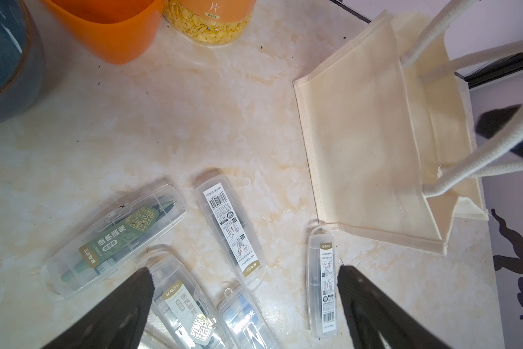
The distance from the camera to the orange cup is 0.173 m.
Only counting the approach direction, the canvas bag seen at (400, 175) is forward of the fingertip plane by 0.112 m.
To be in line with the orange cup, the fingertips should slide 0.113 m left.
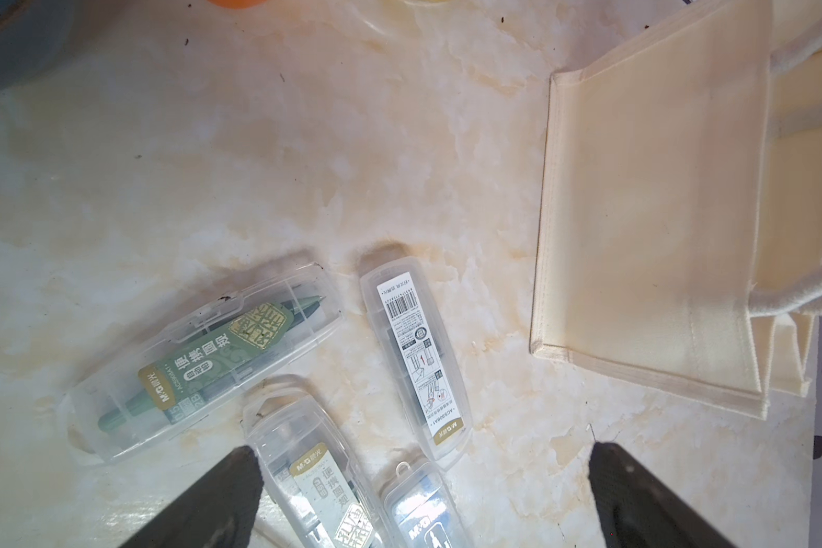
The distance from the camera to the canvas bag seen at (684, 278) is 0.218 m.
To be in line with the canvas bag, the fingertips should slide 0.164 m right.
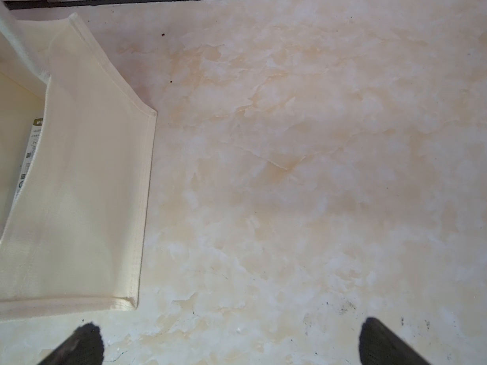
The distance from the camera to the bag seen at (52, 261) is 0.208 m.
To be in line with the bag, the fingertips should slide 0.142 m left.
